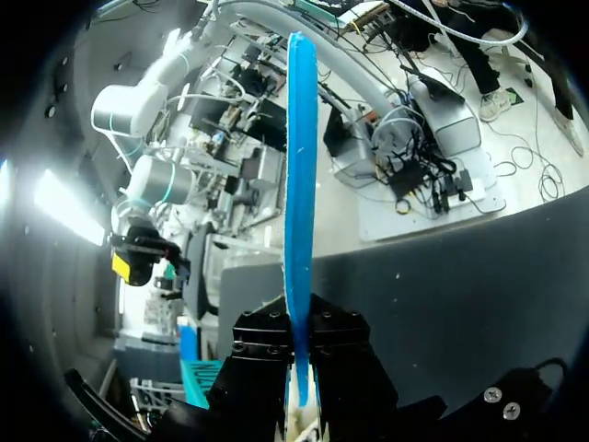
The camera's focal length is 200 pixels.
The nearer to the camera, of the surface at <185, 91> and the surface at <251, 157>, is the surface at <251, 157>.
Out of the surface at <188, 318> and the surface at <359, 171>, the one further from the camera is the surface at <188, 318>.
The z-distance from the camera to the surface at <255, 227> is two hundred thirty-one centimetres.
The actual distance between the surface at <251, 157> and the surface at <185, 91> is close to four hundred one centimetres.
